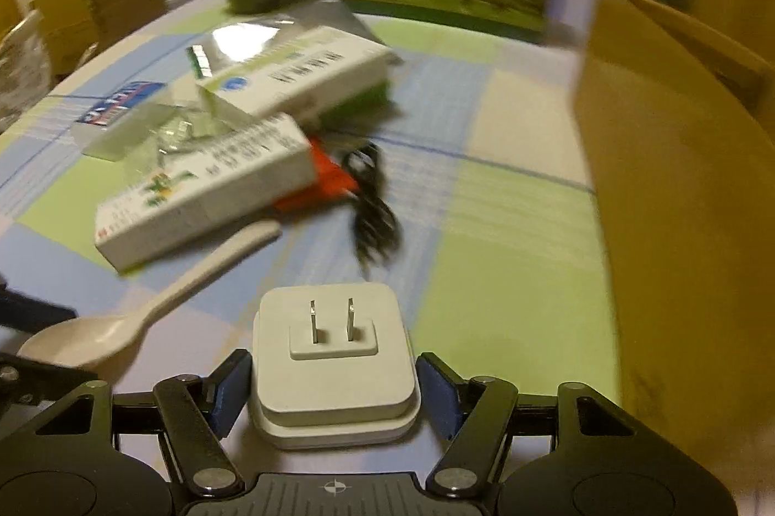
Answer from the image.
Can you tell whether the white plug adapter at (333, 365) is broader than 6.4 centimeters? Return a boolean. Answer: false
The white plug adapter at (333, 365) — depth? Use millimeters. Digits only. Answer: 125
